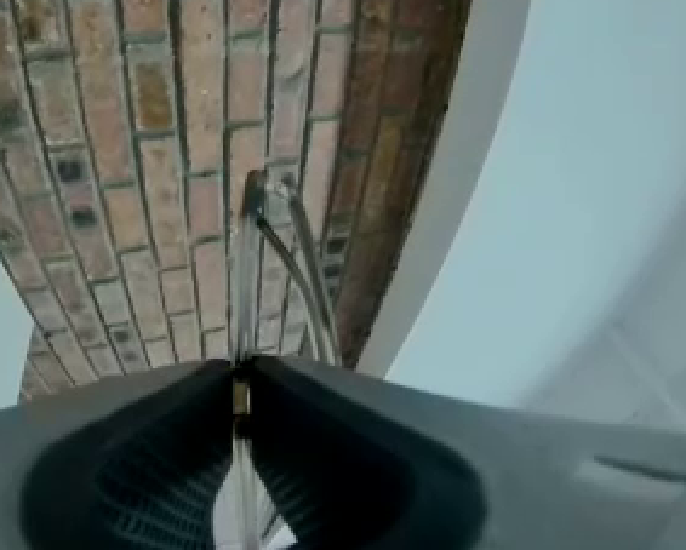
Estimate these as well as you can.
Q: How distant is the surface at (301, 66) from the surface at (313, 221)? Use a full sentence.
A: In the real scene, the surface at (313, 221) and the surface at (301, 66) are separated by 27.2 centimetres, point to point.
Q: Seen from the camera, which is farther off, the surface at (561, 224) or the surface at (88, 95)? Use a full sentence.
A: Between the surface at (561, 224) and the surface at (88, 95), the one lying at greater depth is the surface at (561, 224).
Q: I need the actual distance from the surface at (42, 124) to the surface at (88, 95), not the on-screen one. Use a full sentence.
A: A string stretched from the surface at (42, 124) to the surface at (88, 95) would measure 7.1 centimetres.
